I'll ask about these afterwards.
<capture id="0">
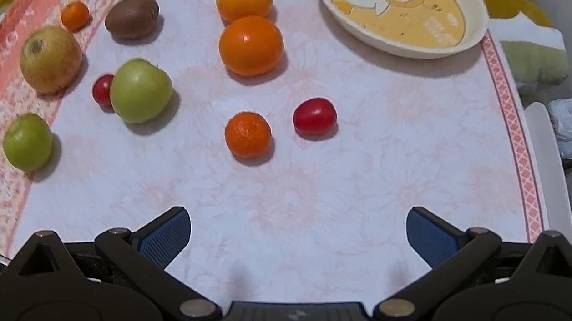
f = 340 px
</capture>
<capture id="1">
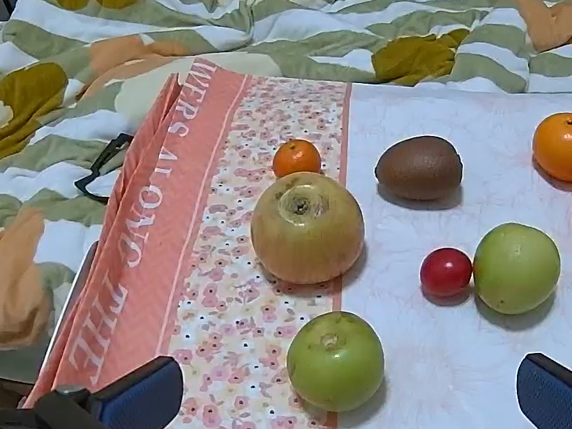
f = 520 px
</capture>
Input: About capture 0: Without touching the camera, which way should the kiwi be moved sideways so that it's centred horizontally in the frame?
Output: right
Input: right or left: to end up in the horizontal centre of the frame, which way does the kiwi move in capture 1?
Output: left
